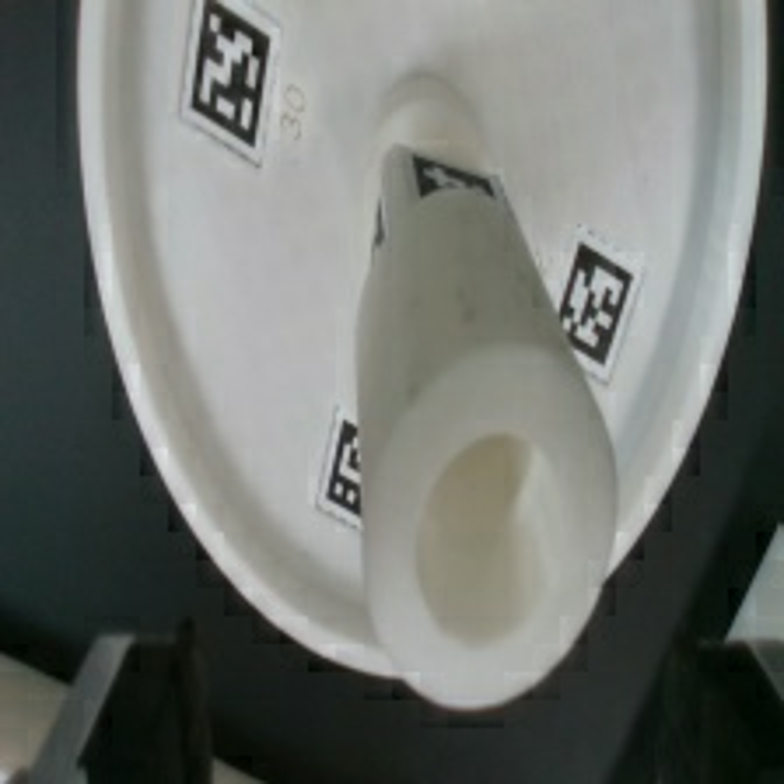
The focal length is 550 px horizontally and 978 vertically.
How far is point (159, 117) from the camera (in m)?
0.174
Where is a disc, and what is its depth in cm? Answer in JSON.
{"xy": [211, 316], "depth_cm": 18.9}
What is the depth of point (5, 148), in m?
0.180
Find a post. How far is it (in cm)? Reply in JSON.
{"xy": [474, 386], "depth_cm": 8.4}
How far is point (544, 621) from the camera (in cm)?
10.0
